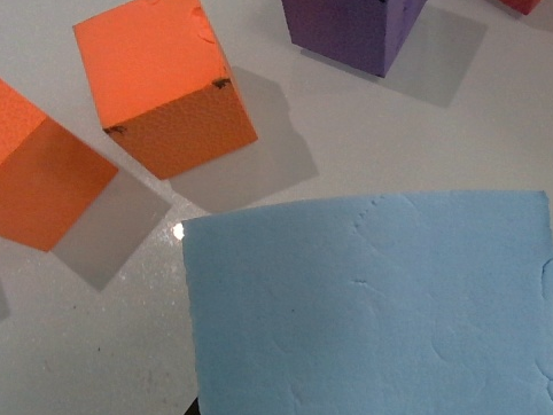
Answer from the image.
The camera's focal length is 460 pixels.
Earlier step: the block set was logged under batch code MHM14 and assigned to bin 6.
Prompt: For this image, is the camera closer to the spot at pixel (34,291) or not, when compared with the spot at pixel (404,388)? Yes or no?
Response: No.

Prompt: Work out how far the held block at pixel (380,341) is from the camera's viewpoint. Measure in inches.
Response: 2.5 in.

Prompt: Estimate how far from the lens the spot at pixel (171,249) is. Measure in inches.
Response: 9.6 in.

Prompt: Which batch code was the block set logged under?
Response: The block set was logged under batch code MHM14.

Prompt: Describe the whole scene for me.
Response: Several coloured blocks are spread over a smooth, pale grey surface, and they cast soft shadows. Two orange ones are at the left, a purple one is near the top, and a red corner shows at the top right. A light blue block with small creases and dents is close to the camera at the bottom.

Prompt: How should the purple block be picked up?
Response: Grip it gently on two opposite sides so its surface isn't dented.

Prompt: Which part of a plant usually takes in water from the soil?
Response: The roots

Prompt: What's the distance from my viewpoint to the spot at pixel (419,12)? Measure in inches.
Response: 10.2 in.

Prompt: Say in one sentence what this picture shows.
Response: A light blue block fills much of the lower part of the view, with orange and purple blocks and a bit of something red on a pale grey surface beyond it.

